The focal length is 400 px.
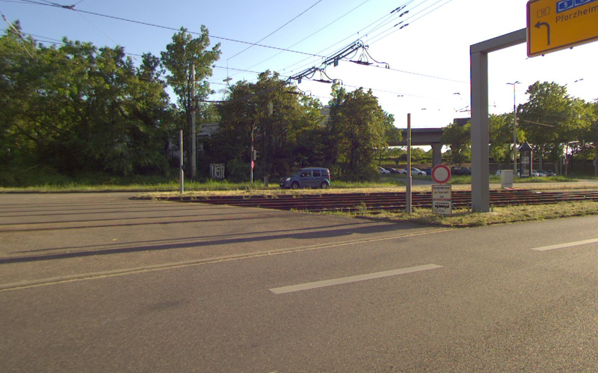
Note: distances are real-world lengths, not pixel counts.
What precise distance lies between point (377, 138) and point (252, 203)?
109 ft

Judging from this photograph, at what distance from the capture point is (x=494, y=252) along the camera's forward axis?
729 cm

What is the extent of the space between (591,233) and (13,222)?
1448 centimetres

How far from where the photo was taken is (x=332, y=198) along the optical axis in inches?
756

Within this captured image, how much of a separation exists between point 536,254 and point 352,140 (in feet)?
136

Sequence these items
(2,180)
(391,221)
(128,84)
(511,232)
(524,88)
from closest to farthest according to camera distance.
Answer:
(511,232) → (391,221) → (2,180) → (128,84) → (524,88)

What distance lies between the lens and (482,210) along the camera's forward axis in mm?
13779

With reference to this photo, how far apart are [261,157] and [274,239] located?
114 ft

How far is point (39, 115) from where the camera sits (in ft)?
108

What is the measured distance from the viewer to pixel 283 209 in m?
13.7

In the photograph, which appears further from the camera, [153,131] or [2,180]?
[153,131]

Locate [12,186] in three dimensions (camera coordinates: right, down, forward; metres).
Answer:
(-18.75, 0.00, 26.67)

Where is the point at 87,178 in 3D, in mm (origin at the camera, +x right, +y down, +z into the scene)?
(-16287, -583, 31245)

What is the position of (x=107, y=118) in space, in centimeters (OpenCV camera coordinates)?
(-1796, -615, 3763)

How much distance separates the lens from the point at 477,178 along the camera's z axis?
1404 cm

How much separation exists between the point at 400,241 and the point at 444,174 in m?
4.81

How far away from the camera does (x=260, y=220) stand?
11.4m

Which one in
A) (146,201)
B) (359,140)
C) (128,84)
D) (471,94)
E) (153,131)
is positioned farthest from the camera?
(359,140)

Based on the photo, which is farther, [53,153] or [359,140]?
[359,140]

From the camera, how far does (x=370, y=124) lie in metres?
47.5

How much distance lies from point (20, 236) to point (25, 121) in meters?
37.3

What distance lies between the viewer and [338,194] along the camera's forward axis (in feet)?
76.2

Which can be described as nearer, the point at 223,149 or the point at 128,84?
the point at 128,84
